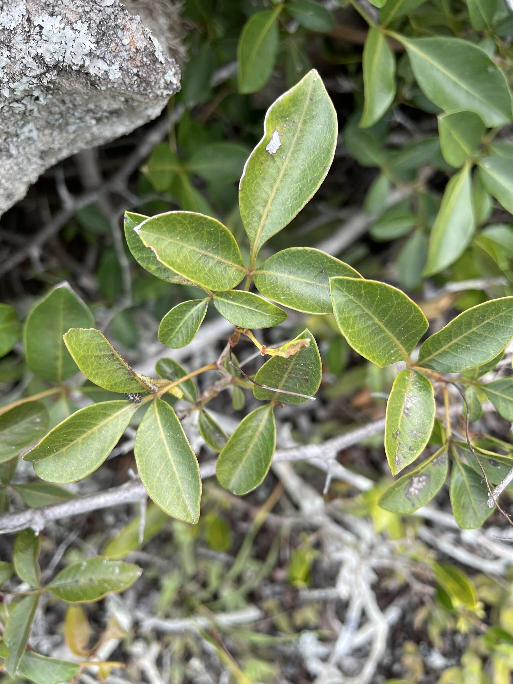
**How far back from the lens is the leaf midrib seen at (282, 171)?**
16.4 centimetres

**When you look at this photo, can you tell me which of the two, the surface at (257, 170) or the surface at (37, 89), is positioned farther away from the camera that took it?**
The surface at (37, 89)

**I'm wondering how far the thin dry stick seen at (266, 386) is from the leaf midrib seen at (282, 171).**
5.8 centimetres

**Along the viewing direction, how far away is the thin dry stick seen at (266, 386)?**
17.6 centimetres

